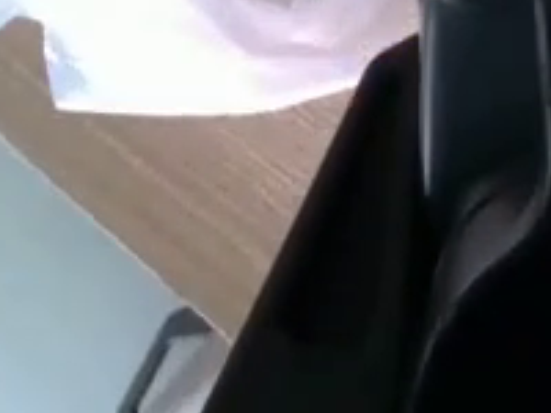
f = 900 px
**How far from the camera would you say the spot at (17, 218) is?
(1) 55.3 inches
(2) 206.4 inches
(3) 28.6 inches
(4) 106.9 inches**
(1) 55.3 inches

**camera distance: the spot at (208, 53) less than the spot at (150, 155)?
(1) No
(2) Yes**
(2) Yes

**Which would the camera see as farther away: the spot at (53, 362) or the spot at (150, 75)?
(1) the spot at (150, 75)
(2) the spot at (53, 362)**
(2) the spot at (53, 362)

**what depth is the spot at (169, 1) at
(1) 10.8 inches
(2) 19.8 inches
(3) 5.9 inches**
(1) 10.8 inches

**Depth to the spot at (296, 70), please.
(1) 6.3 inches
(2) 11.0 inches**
(2) 11.0 inches

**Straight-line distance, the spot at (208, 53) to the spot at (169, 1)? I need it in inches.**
0.7 inches.

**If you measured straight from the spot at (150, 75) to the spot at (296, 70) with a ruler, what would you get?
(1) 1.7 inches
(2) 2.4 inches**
(1) 1.7 inches

